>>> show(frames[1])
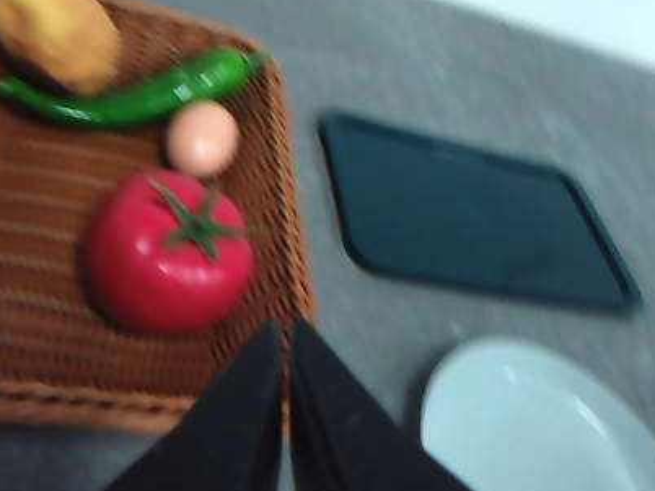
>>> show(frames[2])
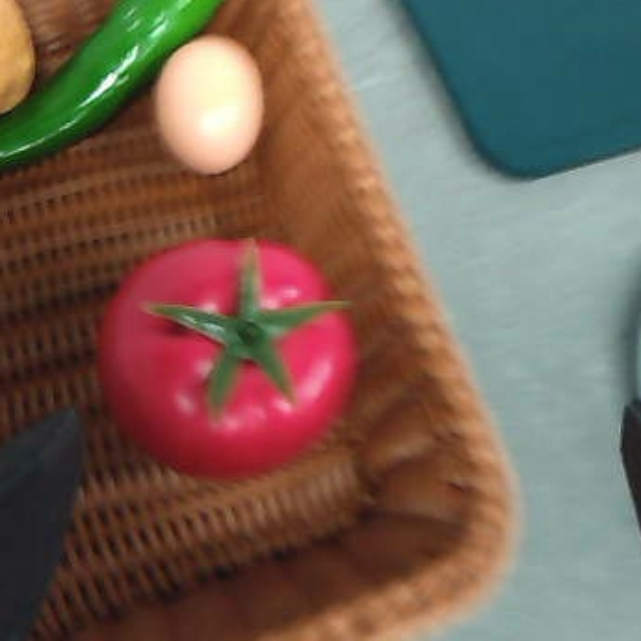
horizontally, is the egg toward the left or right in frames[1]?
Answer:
Left
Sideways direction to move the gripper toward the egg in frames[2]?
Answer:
Left
